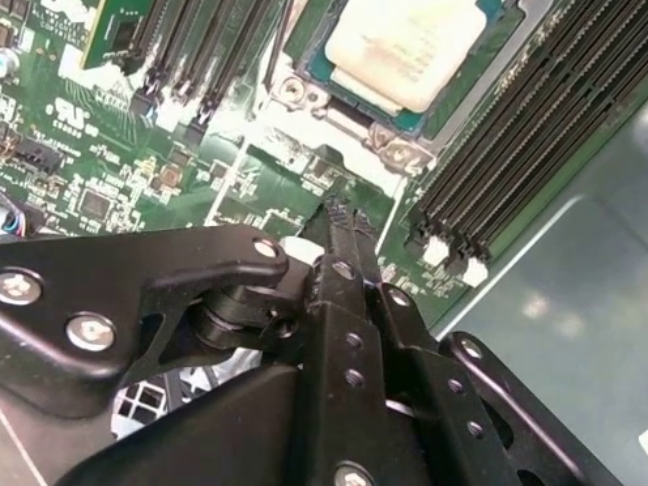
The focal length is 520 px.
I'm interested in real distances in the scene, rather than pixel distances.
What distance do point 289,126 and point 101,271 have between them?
120mm

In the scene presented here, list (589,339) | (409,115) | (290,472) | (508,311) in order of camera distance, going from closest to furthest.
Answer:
(290,472)
(589,339)
(409,115)
(508,311)

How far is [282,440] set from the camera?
0.070m

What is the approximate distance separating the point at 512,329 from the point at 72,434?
177 mm

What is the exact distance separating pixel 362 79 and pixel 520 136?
0.214 feet

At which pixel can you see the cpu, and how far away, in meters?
(409, 26), 0.174 meters

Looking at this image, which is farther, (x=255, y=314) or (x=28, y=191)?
(x=28, y=191)

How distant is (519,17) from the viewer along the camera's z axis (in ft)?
0.588

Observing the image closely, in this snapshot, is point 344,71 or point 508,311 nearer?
point 344,71

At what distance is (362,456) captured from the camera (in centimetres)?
6.6

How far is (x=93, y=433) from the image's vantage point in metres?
0.065

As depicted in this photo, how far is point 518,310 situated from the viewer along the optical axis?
0.208 meters

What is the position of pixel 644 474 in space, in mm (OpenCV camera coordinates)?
(83, 60, 134)

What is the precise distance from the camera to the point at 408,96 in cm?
18.6

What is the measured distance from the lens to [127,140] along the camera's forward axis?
20.3cm

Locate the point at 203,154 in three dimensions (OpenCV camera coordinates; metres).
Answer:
(-0.048, -0.035, 0.206)

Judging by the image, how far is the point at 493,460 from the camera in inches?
3.12

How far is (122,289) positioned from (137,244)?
14 millimetres
